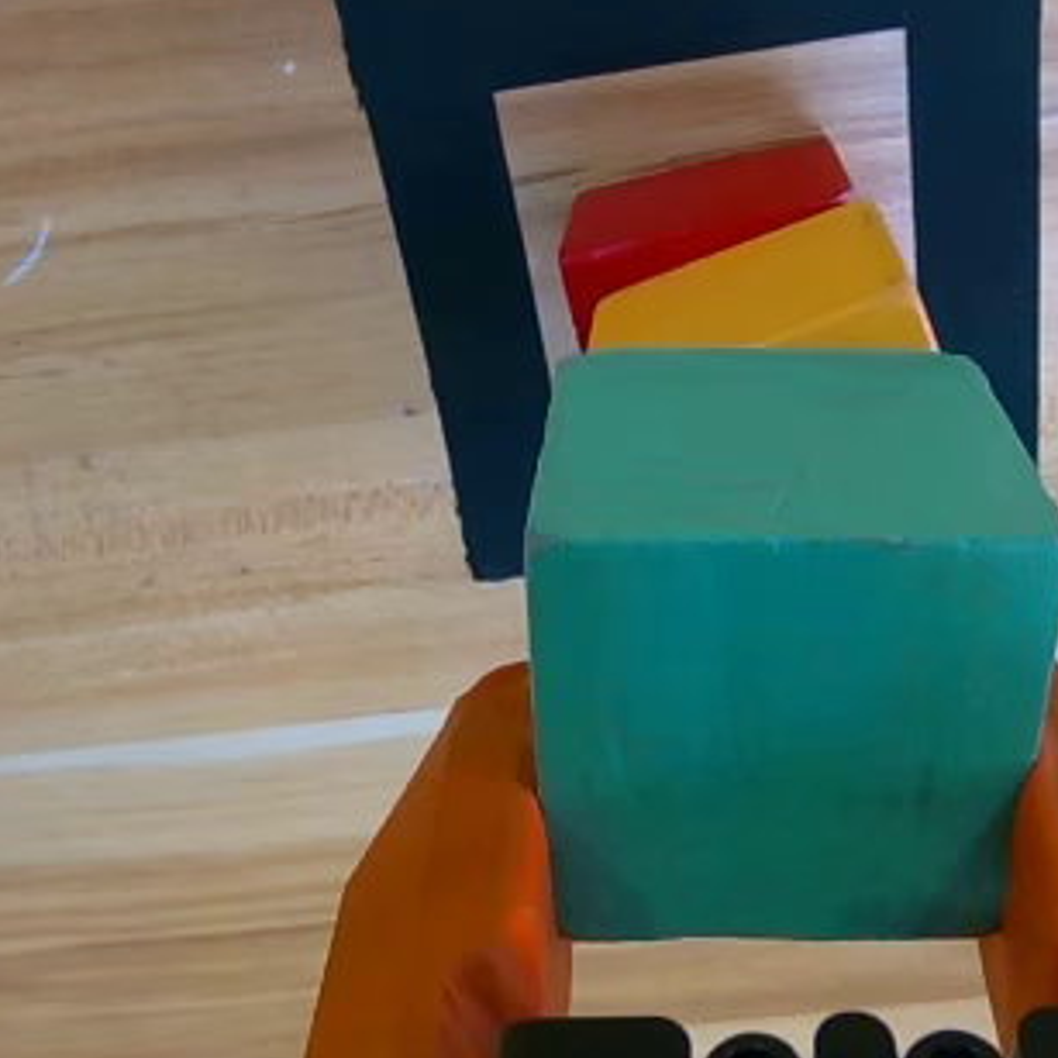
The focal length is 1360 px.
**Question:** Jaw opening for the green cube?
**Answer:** Approx. 0.039 m.

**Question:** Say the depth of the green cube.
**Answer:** Approx. 0.101 m.

